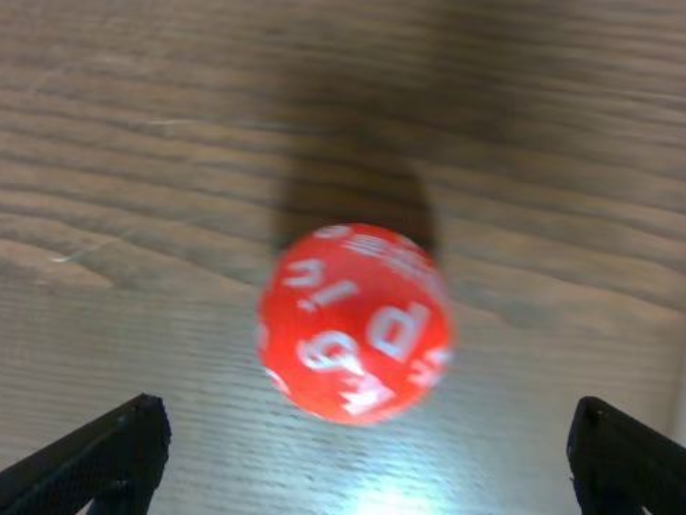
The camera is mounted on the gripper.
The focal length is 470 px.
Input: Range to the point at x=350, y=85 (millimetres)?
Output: It's roughly 184 millimetres from the lens.
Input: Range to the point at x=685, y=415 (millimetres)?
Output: It's roughly 179 millimetres from the lens.
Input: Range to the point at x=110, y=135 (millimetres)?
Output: It's roughly 192 millimetres from the lens.
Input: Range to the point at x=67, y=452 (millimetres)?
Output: It's roughly 69 millimetres from the lens.
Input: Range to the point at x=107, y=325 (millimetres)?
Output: It's roughly 197 millimetres from the lens.
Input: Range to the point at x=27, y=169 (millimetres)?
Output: It's roughly 196 millimetres from the lens.
